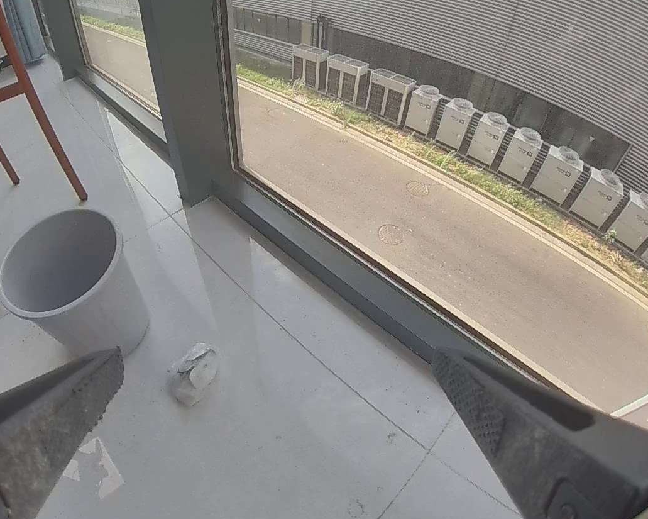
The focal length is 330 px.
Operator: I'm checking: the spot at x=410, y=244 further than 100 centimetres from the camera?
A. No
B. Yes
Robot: A
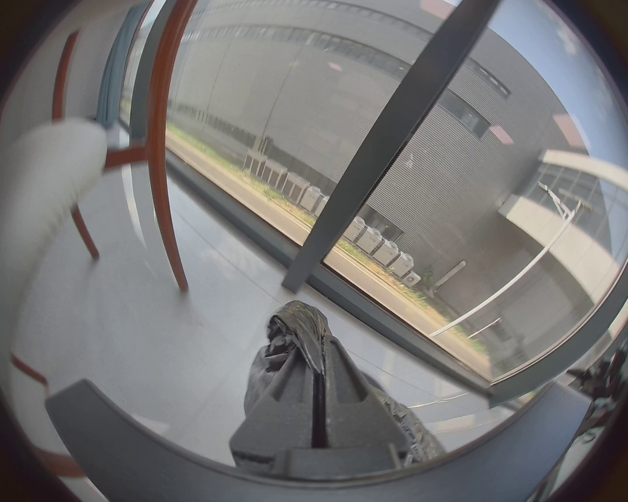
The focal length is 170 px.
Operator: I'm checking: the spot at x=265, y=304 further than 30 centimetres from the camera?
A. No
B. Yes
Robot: B
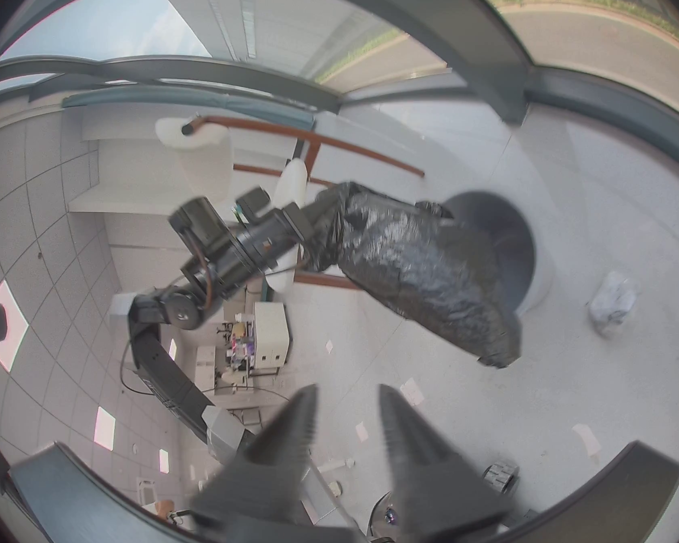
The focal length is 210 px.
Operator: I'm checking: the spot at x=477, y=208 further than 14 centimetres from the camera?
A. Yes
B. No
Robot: A
